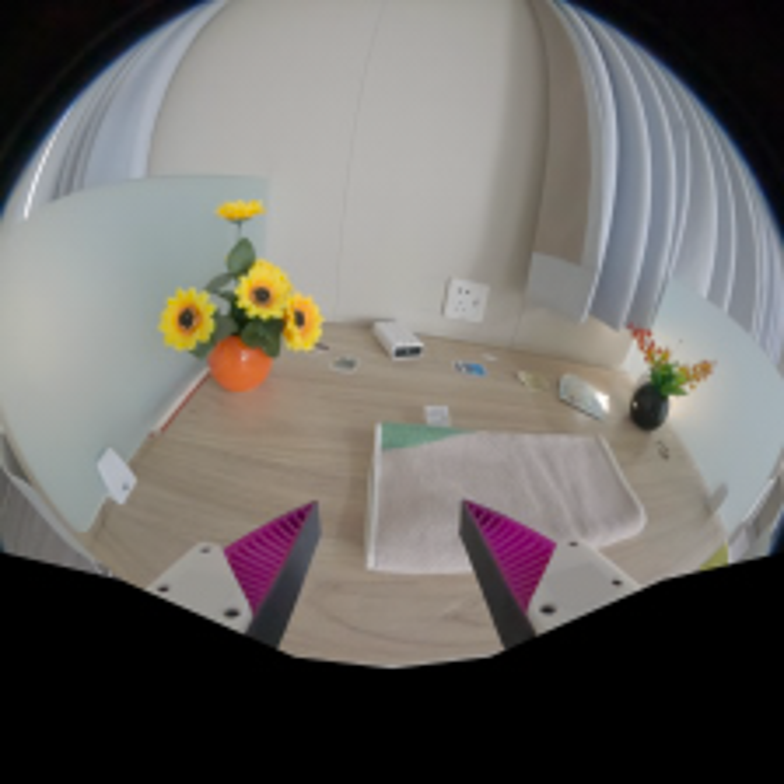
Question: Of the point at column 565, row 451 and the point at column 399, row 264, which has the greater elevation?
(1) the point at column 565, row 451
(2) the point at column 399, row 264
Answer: 2

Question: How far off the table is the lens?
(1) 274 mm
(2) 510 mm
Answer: 1

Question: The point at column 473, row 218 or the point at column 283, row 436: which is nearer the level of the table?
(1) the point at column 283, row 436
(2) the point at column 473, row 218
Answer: 1

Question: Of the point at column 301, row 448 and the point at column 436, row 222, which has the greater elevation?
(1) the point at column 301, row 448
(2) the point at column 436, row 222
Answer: 2

